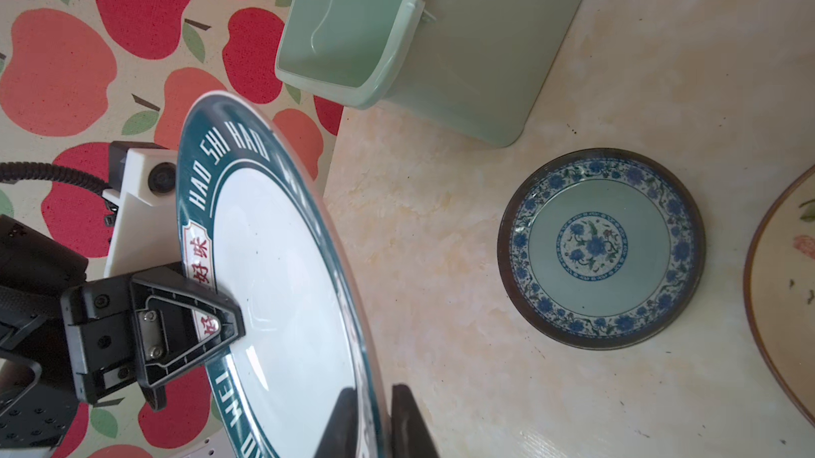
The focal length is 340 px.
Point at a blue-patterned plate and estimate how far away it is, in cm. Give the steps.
Position in the image: (603, 231)
Endpoints: (601, 148), (601, 348)
Size in pixels = 348 - 148 = 200 px
Physical size: about 14.7 cm
Depth = focal length * physical size / size in pixels = 340 * 14.7 / 200 = 25.0 cm
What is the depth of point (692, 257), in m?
0.219
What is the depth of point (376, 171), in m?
0.581
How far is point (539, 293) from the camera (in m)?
0.305
